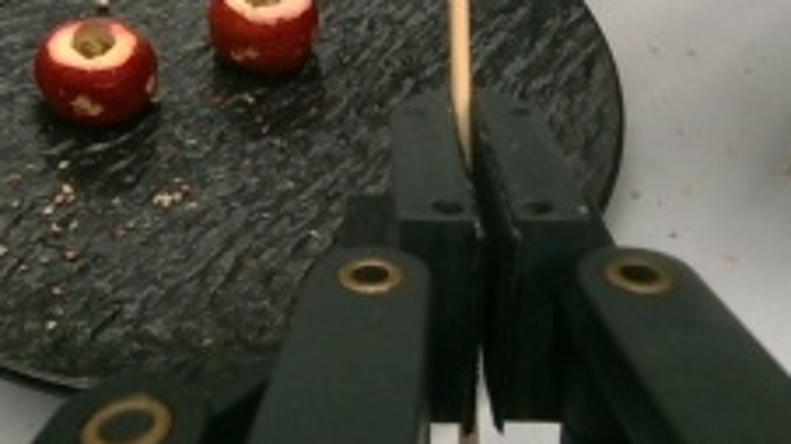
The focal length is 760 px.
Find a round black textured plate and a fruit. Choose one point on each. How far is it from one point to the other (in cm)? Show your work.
Round black textured plate: pixel (85, 253), depth ≈ 16.5 cm
Fruit: pixel (264, 12), depth ≈ 20.7 cm
Gap across the image ≈ 6.6 cm
Depth gap = 20.7 − 16.5 = 4.2 cm
Straight-line distance = √(gap across the image² + depth gap²) = √(6.6² + 4.2²) = 7.8 cm
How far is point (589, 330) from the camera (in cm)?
6.7
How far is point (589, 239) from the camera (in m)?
0.076
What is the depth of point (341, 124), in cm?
20.7
